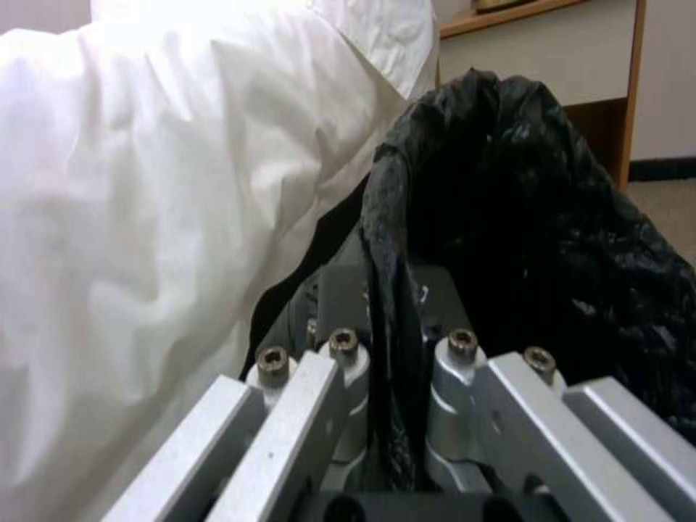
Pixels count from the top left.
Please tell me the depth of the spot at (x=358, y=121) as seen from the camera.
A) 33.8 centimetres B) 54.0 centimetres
B)
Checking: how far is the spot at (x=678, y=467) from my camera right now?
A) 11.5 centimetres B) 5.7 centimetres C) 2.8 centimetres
B)
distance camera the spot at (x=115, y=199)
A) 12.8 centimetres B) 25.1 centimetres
B)
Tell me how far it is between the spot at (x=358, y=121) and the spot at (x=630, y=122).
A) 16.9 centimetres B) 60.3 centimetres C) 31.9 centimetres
B)
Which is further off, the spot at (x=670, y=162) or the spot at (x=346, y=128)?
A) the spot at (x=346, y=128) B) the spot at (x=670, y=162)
B)
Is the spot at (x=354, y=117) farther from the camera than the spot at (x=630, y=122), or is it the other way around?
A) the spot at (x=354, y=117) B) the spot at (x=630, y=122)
B)
